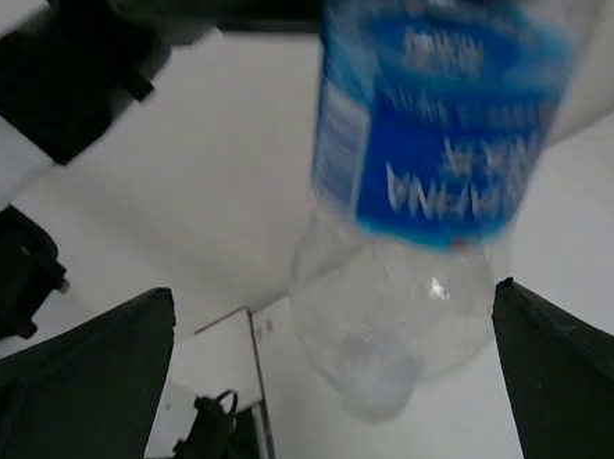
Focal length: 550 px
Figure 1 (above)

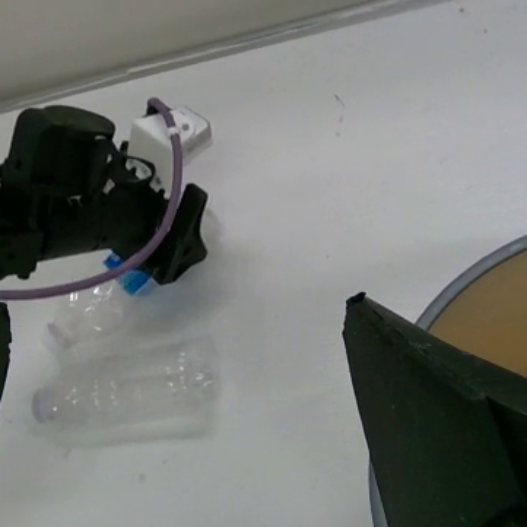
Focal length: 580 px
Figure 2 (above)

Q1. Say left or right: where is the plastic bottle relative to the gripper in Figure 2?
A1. left

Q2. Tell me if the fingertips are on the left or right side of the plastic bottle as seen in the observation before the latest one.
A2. left

